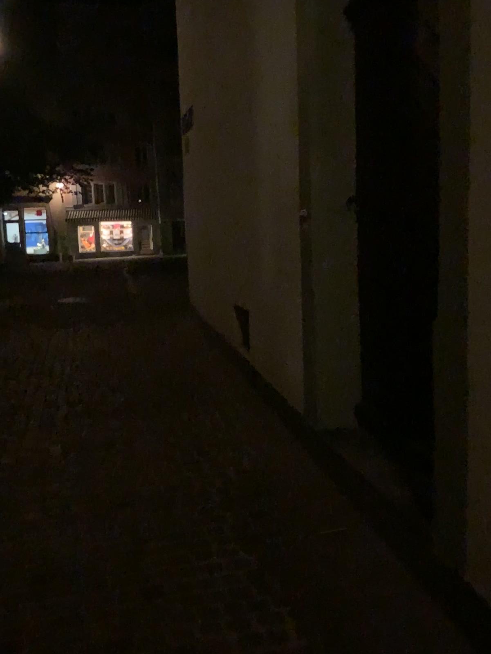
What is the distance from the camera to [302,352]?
3.92 m

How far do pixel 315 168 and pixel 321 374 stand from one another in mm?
1166

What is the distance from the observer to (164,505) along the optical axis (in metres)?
3.27

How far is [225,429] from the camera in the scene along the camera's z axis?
4.32m

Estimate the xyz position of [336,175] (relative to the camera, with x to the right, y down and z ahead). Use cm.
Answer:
(50, -83, 355)

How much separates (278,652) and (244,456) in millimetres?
1666

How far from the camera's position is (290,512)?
125 inches

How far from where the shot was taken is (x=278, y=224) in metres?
4.29

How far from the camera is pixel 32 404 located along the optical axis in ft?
16.2

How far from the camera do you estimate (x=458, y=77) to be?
206 centimetres

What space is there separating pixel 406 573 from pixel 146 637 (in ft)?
3.36

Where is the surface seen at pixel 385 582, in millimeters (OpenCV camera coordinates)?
(536, 979, 2566)

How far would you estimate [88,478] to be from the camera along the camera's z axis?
362cm

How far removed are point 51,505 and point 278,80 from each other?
2.77 meters

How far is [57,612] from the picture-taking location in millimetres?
2467

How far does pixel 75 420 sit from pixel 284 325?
1.60 metres

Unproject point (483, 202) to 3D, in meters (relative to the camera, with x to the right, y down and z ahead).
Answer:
(0.73, -0.38, 2.01)

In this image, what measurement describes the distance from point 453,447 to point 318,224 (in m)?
1.76
